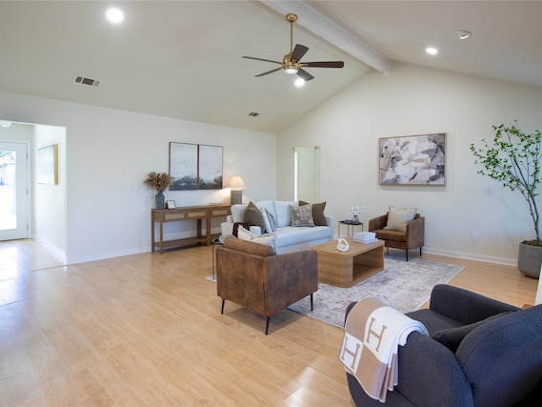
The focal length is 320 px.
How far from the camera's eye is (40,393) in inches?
80.1

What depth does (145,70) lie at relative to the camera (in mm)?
4607

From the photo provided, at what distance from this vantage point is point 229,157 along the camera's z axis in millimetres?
7154

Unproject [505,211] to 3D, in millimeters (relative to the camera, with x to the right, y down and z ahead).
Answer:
(3689, 120, 4939)

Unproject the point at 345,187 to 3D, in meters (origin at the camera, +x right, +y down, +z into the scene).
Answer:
(1.60, -0.35, 6.80)

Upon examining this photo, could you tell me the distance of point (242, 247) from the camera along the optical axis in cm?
291

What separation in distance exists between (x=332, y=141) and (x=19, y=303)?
19.4ft

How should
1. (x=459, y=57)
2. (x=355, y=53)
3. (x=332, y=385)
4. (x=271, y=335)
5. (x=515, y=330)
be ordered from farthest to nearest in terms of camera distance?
(x=355, y=53) > (x=459, y=57) > (x=271, y=335) > (x=332, y=385) > (x=515, y=330)

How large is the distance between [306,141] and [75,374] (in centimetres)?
628

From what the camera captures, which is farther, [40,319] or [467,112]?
[467,112]

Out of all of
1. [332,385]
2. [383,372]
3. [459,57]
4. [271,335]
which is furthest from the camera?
[459,57]

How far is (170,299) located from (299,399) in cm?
207

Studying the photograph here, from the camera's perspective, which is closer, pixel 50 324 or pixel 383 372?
pixel 383 372

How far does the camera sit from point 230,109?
6.37 meters

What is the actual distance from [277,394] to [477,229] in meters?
4.73

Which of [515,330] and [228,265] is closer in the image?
[515,330]

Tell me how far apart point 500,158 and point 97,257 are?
6.70 meters

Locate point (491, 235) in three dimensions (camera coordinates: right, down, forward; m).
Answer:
(3.58, 0.52, 5.08)

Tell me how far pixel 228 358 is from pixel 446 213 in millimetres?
4719

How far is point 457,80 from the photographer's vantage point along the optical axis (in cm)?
527

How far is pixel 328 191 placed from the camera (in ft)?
23.3

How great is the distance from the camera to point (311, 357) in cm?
242

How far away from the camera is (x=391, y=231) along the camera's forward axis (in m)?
5.38
